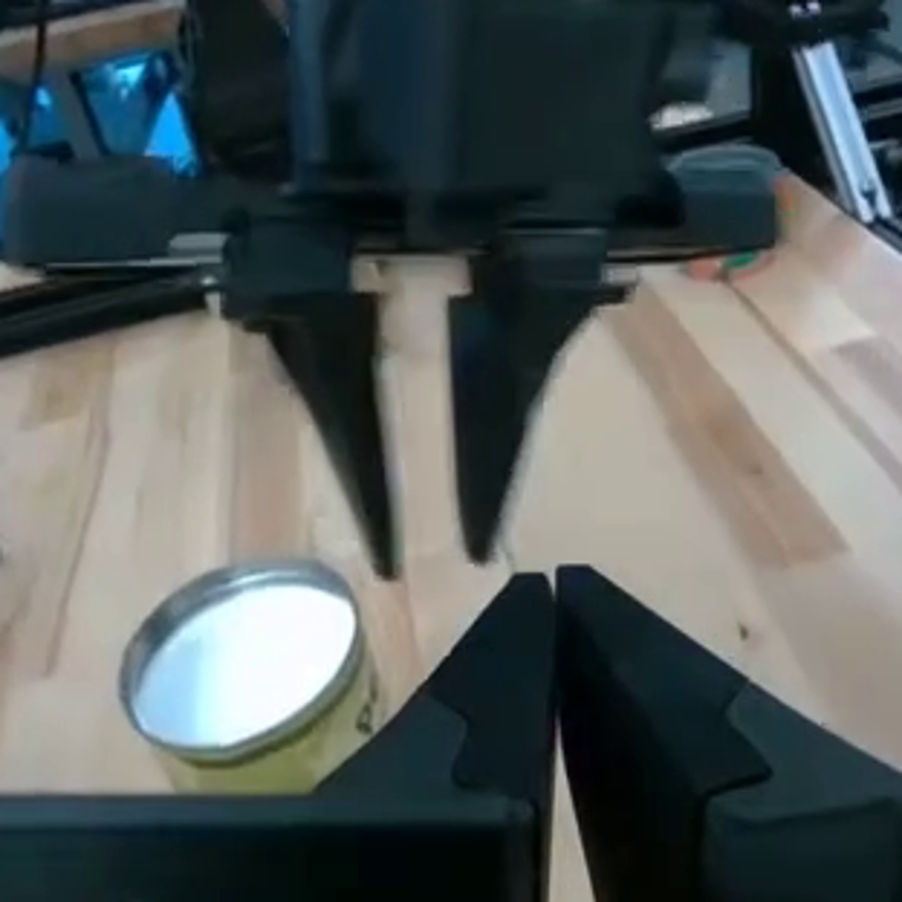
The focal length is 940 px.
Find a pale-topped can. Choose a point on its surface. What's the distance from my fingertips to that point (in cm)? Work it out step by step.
Where the fingertips would meet: pixel (547, 611), depth ≈ 11.0 cm
Pale-topped can: pixel (250, 672), depth ≈ 24.9 cm
Forward = object depth - fingertip depth = 24.9 - 11.0 = 13.9 cm
Right of the fingertips ≈ -6.6 cm
Down from the fingertips ≈ 4.1 cm
Distance = √(forward² + right² + down²) = √(13.9² + (-6.6)² + 4.1²) = 15.9 cm
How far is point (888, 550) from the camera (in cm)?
37.4
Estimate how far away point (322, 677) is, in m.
0.245
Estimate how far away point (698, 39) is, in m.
0.167
